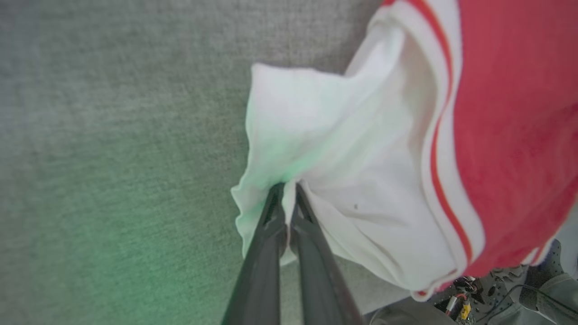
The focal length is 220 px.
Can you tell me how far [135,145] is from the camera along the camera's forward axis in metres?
0.066

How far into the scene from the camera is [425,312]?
34.3 cm

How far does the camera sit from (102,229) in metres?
0.071

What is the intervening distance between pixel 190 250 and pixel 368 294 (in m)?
0.116

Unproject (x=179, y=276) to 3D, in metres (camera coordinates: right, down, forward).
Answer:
(-0.041, 0.046, 0.083)

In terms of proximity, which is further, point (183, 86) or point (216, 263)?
point (216, 263)

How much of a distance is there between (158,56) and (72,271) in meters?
0.079

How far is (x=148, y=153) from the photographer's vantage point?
67 mm

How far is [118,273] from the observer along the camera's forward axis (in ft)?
0.251

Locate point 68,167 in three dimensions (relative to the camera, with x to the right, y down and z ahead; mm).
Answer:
(-66, 4, 64)

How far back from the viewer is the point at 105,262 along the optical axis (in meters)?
0.074

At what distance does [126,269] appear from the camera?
0.077 m

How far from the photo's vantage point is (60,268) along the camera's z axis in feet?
0.233

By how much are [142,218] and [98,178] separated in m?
0.018

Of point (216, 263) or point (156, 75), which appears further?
point (216, 263)

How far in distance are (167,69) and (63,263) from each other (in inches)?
2.97

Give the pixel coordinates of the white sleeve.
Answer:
(333, 149)
